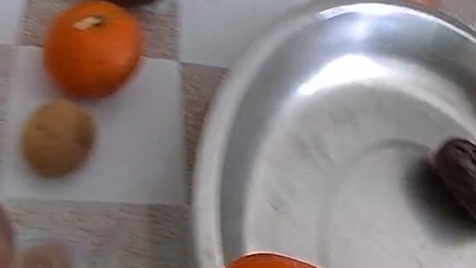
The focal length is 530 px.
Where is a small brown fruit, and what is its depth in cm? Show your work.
Location: (59, 136)
Edge pixels: (40, 175), (75, 104)
Span in the image = √((75 - 40)² + (175 - 104)²) = 79 px
Physical span ≈ 2.5 cm
Distance = focal length · physical span / span in the image = 530 · 2.5 / 79 = 16.8 cm
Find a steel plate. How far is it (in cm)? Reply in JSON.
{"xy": [322, 131], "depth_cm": 22.5}
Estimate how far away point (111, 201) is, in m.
0.18
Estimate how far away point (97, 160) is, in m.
0.18
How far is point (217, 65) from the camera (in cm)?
21.4
